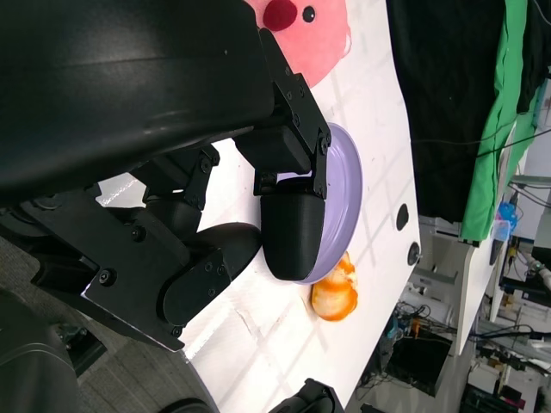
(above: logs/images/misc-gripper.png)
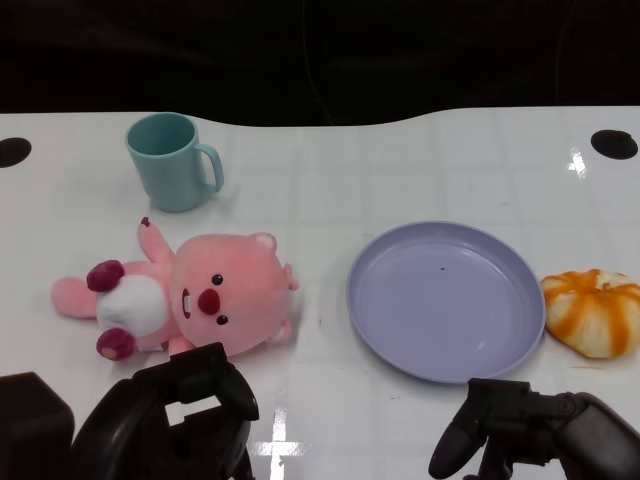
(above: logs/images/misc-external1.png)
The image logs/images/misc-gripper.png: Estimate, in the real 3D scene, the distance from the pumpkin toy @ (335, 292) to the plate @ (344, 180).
0.152 m
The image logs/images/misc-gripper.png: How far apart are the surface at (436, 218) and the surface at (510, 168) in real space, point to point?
0.305 m
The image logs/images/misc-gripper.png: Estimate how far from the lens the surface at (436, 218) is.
1.031 m
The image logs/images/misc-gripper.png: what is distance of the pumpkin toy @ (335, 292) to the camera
0.455 m
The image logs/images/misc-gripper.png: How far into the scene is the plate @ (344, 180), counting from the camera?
0.472 m
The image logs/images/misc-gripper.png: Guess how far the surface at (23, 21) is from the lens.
0.048 m
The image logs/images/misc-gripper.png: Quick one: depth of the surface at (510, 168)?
1.077 m
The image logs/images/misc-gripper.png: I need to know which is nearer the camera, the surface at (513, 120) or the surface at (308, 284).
The surface at (308, 284)
